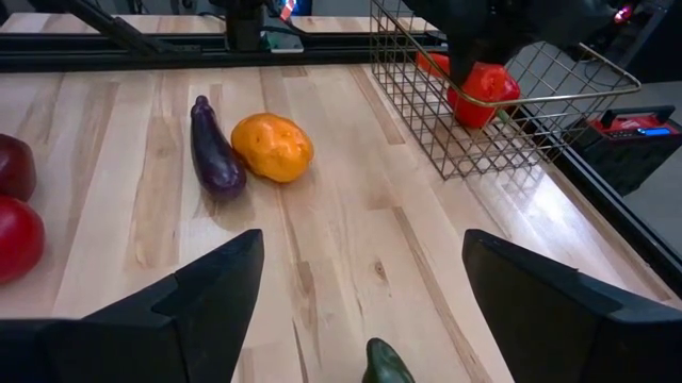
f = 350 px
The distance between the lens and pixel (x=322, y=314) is 0.28 meters.
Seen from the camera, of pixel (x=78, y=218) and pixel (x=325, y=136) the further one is pixel (x=325, y=136).
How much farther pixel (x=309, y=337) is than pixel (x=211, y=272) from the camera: 0.19 meters.
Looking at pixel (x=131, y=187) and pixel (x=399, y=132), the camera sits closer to pixel (x=131, y=187).
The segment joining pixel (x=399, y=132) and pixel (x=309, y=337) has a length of 0.29 meters.
